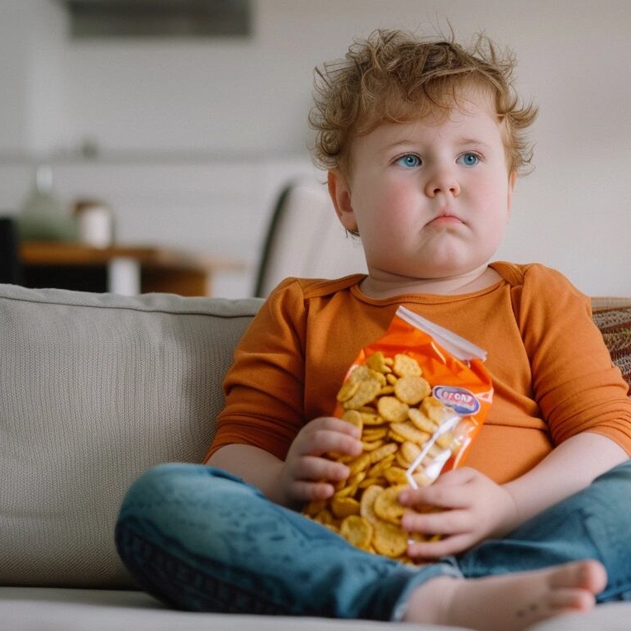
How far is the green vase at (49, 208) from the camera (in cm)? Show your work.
Edge pixels: (45, 166), (45, 241)
Real span ~ 24.4 cm
Span in the image = 241 - 166 = 75 px
Focal length ~ 1040 px
Depth = focal length * real span / span in the image = 1040 * 24.4 / 75 = 338.3 cm
